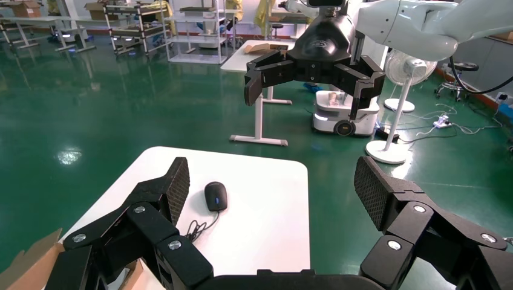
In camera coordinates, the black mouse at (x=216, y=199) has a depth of 0.684 metres.
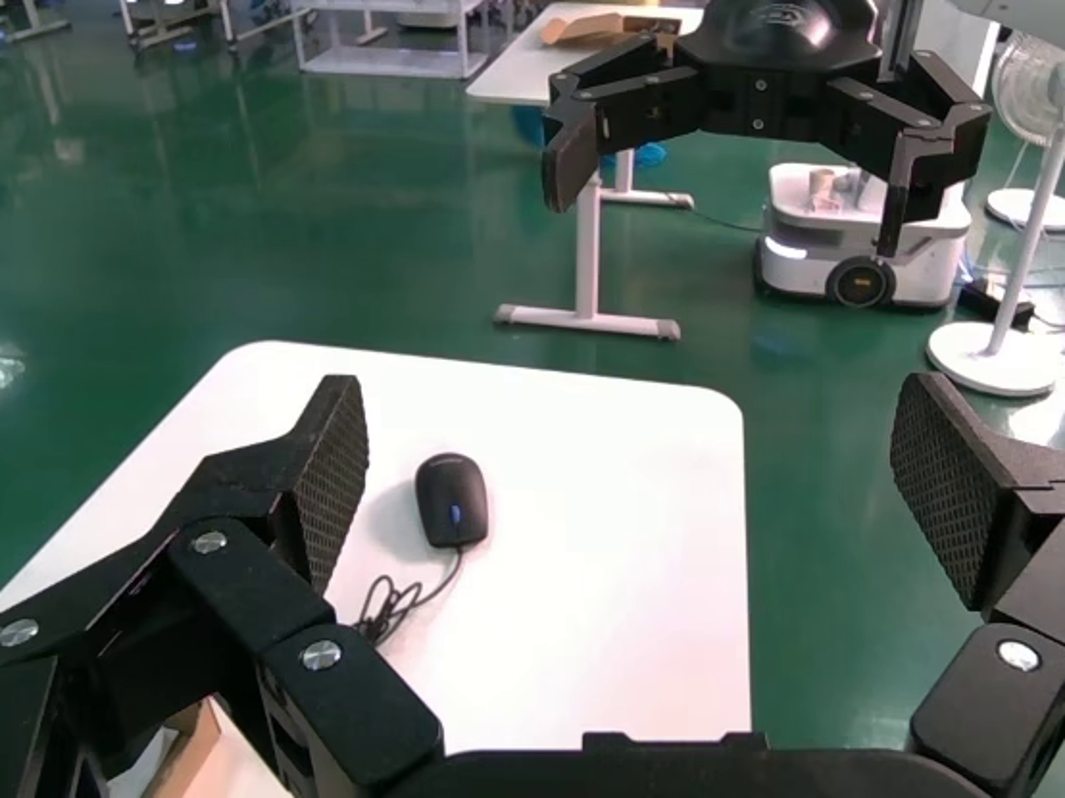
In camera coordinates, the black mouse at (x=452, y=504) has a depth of 0.685 metres.
